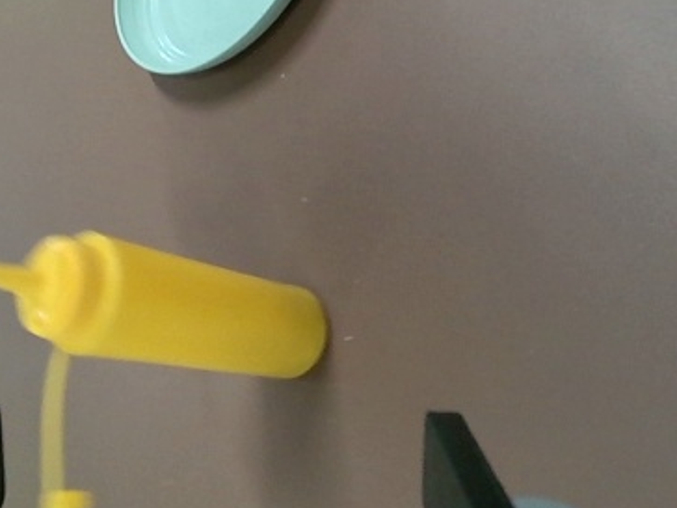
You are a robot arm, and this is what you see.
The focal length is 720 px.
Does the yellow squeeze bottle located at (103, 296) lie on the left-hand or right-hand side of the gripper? left
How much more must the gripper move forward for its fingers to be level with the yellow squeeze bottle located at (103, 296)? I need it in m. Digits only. 0.103
